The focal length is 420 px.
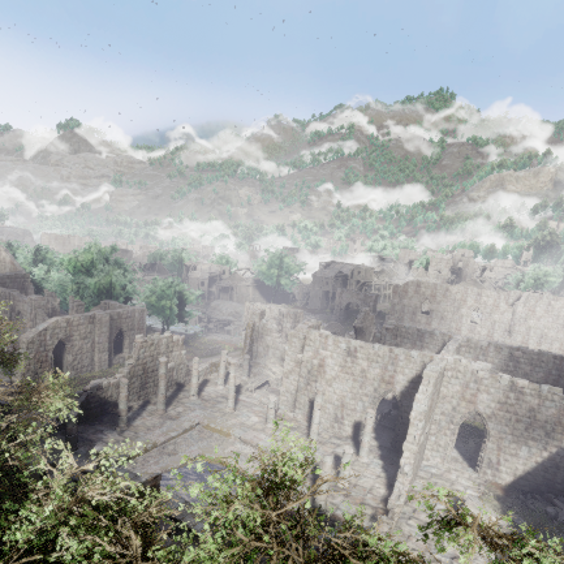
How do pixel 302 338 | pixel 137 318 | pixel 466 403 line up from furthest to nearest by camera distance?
pixel 137 318 → pixel 302 338 → pixel 466 403

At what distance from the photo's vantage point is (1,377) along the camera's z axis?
3442cm

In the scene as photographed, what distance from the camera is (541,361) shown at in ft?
102

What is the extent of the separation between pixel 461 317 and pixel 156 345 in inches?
2196

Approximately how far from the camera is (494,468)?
2408 centimetres

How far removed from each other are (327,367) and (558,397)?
45.1ft

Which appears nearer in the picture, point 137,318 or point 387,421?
point 387,421

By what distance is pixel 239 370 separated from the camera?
4007cm

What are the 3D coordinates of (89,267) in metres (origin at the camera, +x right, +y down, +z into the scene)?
(-29.03, -1.78, 63.24)

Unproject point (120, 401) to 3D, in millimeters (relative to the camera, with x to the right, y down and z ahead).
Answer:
(-10147, 7612, 25323)

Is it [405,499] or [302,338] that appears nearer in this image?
[405,499]

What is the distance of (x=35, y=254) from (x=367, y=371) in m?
70.1

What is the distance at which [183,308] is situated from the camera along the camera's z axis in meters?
53.2

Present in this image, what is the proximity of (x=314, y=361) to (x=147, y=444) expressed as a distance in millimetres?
12496

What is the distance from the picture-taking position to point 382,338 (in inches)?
1445

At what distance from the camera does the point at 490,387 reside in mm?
24158

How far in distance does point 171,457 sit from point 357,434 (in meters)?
12.8

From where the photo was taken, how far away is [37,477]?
1276 centimetres

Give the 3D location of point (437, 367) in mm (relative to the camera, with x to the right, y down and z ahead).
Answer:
(8715, 4940, 23081)

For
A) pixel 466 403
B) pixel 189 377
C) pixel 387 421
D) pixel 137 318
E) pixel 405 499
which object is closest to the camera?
pixel 405 499

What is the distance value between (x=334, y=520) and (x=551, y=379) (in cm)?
2169

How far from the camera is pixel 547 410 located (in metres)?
22.7
